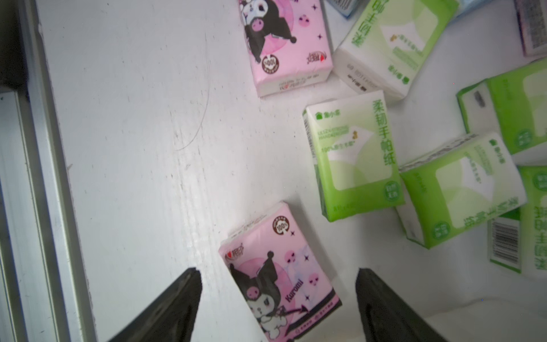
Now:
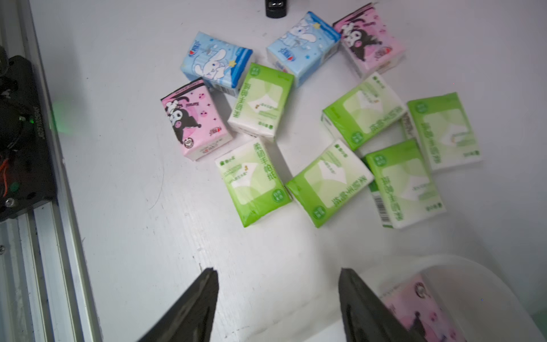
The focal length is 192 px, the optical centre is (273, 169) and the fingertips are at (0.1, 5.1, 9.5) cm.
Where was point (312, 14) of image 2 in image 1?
out of view
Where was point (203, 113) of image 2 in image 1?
[303, 18]
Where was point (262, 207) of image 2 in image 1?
[364, 201]
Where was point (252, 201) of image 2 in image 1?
[352, 189]
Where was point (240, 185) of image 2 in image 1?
[340, 159]
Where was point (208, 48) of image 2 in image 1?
out of view
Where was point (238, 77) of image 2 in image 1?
out of view
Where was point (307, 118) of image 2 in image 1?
[434, 83]
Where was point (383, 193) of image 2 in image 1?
[526, 227]
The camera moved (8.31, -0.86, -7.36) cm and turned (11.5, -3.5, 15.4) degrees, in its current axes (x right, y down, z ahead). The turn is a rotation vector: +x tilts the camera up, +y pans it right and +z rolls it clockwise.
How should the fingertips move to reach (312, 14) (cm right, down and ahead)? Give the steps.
In image 1: out of view, so can't triangulate
Estimated depth ≈ 23.0 cm
Right of the camera ≈ 4.6 cm
Down from the camera ≈ -17.4 cm
Offset = (right, down, depth) − fingertips = (4.6, -17.4, 23.0) − (0.1, 5.1, 9.5) = (4.5, -22.5, 13.5) cm
If I closed now, would that point be between the fingertips? no
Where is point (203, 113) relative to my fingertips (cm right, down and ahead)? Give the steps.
In image 1: (303, 18)
Lens distortion: small
Corrected for the turn = (303, 18) rotated by (-11.5, 3.5, -15.4) degrees = (279, 68)
Shift in x = 279 − 203 = 76 px
Pixels from centre = 279 − 273 = 6 px
Depth = (focal length × move right − pixels from centre × move ahead) ÷ shift = (192 × 8.31 − 6 × (-7.36)) ÷ 76 = (1595.52 − (-44.16)) ÷ 76 = 1639.68 ÷ 76 = 21.6 cm
Right of the camera ≈ -8.0 cm
Down from the camera ≈ -6.0 cm
Offset = (right, down, depth) − fingertips = (-8.0, -6.0, 21.6) − (0.1, 5.1, 9.5) = (-8.1, -11.1, 12.1) cm
If I closed now, would that point be between the fingertips? no
